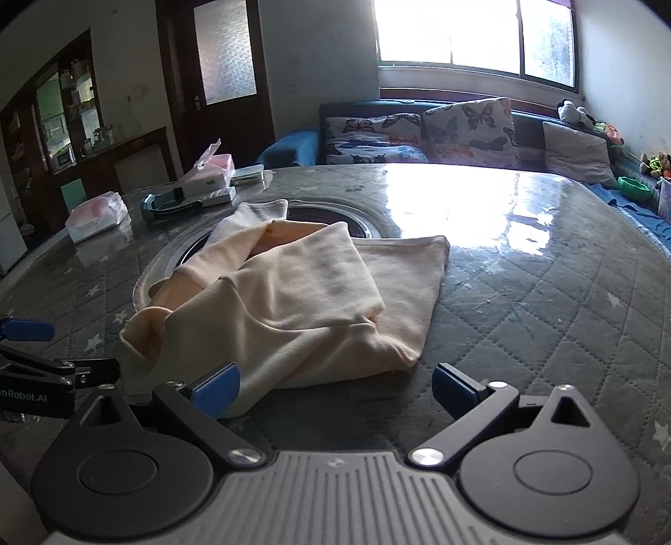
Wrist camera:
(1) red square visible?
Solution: no
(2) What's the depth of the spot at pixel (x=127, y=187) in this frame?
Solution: 2.16 metres
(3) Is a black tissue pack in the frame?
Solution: no
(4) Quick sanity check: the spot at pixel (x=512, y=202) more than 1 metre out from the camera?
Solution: no
